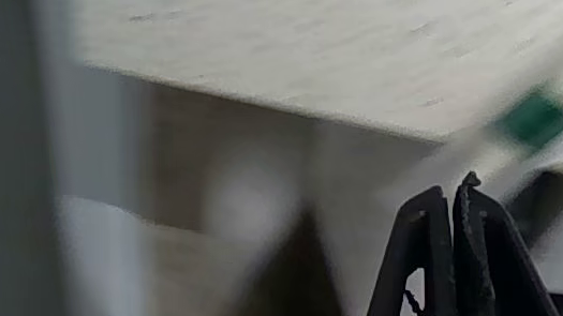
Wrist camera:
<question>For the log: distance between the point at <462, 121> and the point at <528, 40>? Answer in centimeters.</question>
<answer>4.1 centimeters</answer>
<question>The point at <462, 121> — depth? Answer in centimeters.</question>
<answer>28.9 centimeters</answer>
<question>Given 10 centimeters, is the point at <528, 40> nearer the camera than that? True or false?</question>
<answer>false</answer>
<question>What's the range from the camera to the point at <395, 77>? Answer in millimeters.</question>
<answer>290 millimeters</answer>
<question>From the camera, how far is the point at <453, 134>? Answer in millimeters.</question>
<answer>291 millimeters</answer>
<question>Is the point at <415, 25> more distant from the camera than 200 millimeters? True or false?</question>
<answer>true</answer>
